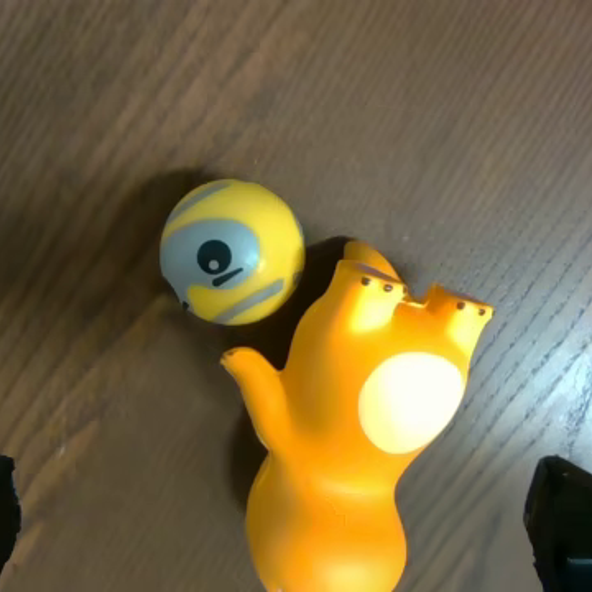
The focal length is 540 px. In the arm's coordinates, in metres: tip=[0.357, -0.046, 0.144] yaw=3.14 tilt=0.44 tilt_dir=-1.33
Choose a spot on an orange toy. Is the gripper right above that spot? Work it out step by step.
Orange toy: pixel (349, 411)
Spot straight below the gripper: (292, 380)
Error right in the picture ≈ 0.020 m
Error up in the picture ≈ -0.008 m
Picture right, in the arm's axes = (cos(yaw), sin(yaw)) = (cos(3.14), sin(3.14)) = (-1.000, 0.002)
Picture up, in the arm's axes = (-sin(yaw), cos(yaw)) = (-0.002, -1.000)
Move = error right × picture right + error up × picture up = 0.020 × (-1.000, 0.002) + (-0.008) × (-0.002, -1.000) = (-0.020, 0.008) m
Target = tip + move = (0.357, -0.046) + (-0.020, 0.008) = (0.337, -0.038) m
Distance to move = √((-0.020)² + 0.008²) = 0.022 m
Lined up (within 0.02 m)? 0.022 ≥ 0.02, so no
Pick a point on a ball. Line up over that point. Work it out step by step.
Ball: pixel (232, 237)
Spot straight below the gripper: (292, 380)
Error right in the picture ≈ -0.022 m
Error up in the picture ≈ 0.052 m
Picture right, in the arm's axes = (cos(yaw), sin(yaw)) = (cos(3.14), sin(3.14)) = (-1.000, 0.002)
Picture up, in the arm's axes = (-sin(yaw), cos(yaw)) = (-0.002, -1.000)
Move = error right × picture right + error up × picture up = -0.022 × (-1.000, 0.002) + 0.052 × (-0.002, -1.000) = (0.022, -0.052) m
Target = tip + move = (0.357, -0.046) + (0.022, -0.052) = (0.379, -0.098) m
Distance to move = √(0.022² + (-0.052)²) = 0.056 m
Lined up already (within 0.02 m)? 0.056 ≥ 0.02, so no
